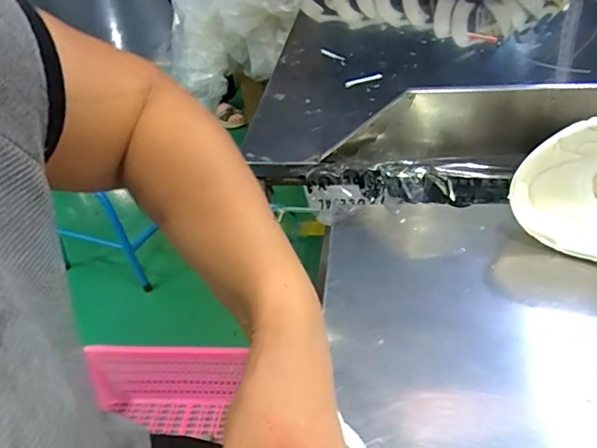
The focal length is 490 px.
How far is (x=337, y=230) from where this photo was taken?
0.527m

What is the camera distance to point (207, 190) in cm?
31.0

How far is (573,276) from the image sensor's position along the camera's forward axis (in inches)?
18.05

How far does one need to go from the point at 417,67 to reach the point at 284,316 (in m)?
0.672

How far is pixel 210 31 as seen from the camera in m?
1.702

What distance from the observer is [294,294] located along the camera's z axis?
264mm

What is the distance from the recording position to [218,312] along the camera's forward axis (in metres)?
1.666

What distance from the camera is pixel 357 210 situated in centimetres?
54.4

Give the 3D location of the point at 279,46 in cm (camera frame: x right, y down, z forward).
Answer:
(-6.2, -64.0, 177.6)

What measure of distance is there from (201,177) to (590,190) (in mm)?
382

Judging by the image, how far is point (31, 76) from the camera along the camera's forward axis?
26.5 cm

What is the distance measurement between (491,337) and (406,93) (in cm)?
26.1

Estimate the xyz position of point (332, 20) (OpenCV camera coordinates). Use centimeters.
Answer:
(8.9, -52.5, 125.8)

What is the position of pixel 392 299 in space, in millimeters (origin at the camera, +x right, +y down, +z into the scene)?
(85, 67, 433)

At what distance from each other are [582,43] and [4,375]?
71.82 inches

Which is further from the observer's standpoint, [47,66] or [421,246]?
[421,246]

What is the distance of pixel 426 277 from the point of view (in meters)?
0.454

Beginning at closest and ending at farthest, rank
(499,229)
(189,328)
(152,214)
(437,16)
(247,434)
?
(247,434)
(152,214)
(499,229)
(437,16)
(189,328)

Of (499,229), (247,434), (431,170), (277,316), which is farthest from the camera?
(431,170)

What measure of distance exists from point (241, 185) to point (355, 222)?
241 mm

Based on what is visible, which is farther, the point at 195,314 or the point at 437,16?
the point at 195,314

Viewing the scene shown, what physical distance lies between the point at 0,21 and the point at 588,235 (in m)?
0.478

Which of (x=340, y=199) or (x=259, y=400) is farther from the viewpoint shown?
(x=340, y=199)
